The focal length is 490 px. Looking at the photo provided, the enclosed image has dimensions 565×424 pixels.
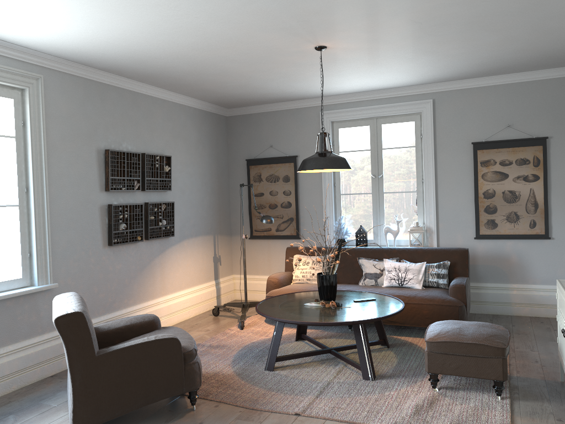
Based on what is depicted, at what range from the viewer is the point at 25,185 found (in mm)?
4104

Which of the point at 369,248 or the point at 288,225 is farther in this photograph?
the point at 288,225

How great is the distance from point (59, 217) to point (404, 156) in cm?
400

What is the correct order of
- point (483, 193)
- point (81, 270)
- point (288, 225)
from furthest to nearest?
1. point (288, 225)
2. point (483, 193)
3. point (81, 270)

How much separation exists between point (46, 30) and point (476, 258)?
195 inches

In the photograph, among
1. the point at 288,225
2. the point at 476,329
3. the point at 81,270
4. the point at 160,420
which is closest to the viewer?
the point at 160,420

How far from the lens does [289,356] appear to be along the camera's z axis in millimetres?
4147

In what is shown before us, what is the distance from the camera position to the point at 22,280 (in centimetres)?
403

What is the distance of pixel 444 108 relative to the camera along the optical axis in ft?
19.3

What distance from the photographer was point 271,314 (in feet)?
13.1

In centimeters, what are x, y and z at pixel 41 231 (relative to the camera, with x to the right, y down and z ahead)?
(-204, 19, 414)

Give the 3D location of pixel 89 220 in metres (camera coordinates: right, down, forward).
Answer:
(-1.84, 0.11, 4.66)

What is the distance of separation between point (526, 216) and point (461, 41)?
2334mm

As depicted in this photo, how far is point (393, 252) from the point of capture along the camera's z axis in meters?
5.58

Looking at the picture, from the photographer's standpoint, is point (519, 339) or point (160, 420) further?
point (519, 339)

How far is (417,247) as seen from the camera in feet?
19.3

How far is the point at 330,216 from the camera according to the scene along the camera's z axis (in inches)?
255

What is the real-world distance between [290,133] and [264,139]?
41 cm

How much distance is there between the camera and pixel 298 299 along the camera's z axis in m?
4.57

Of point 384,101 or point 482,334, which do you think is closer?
point 482,334

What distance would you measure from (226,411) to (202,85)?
11.7 feet

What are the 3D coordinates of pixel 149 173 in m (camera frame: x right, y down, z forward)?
(-1.46, -0.39, 5.39)

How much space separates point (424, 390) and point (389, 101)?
3.72 meters
